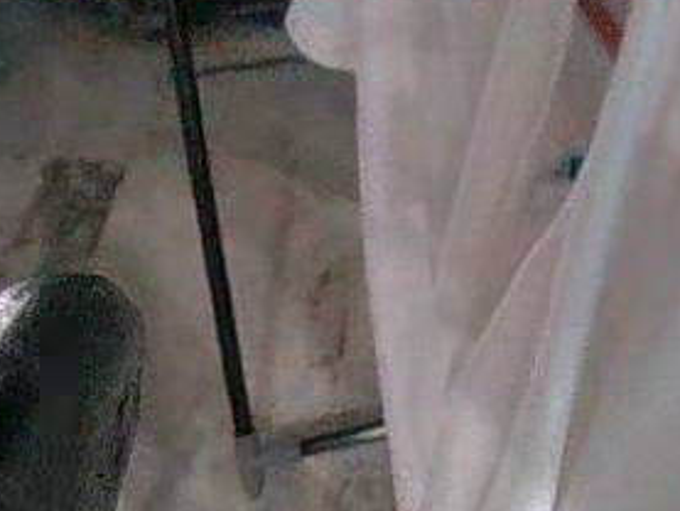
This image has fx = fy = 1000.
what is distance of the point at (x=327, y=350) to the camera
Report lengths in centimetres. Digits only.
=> 105.5
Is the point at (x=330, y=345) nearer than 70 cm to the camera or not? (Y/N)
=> N
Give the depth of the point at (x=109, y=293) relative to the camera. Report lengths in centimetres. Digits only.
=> 9.6
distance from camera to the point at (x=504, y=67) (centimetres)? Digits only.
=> 33.0
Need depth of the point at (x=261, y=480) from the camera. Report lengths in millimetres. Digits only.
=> 946
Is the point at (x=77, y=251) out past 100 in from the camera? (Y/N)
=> N
